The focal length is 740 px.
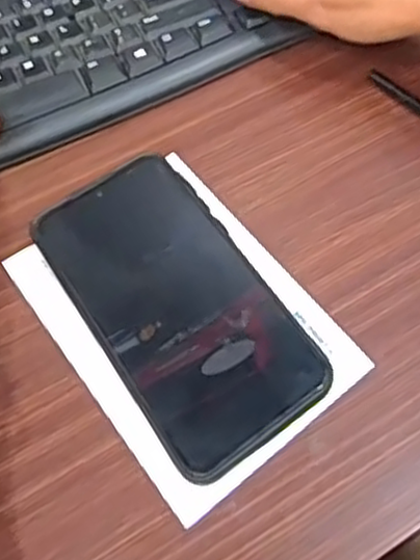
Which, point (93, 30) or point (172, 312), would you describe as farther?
point (93, 30)

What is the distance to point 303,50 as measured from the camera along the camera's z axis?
0.44m

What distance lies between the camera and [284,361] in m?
0.34

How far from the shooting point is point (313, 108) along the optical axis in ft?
1.38

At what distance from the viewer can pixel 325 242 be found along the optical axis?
0.38m

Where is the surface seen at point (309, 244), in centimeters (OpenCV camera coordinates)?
(5.2, -1.9, 38.2)

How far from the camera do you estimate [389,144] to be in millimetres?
404

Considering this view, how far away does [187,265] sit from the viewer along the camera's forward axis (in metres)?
0.37

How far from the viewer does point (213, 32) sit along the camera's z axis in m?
0.43

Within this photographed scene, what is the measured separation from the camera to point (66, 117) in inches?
16.64

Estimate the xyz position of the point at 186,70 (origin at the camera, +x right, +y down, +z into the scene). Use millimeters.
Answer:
(-14, -126, 432)

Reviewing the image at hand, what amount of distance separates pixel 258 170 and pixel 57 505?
0.622ft

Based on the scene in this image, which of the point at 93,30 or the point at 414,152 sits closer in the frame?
the point at 414,152

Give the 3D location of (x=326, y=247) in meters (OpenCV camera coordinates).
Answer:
(0.061, -0.017, 0.380)

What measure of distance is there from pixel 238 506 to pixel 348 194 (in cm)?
16.7

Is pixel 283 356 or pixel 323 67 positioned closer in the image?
pixel 283 356

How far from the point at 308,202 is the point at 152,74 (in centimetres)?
12.4

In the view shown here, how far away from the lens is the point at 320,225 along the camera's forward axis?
1.269ft

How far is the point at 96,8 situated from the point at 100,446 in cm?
26.5

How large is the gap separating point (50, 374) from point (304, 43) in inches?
9.68

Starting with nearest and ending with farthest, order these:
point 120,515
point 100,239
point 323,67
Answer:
point 120,515 → point 100,239 → point 323,67

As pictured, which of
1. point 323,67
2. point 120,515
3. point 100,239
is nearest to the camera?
point 120,515
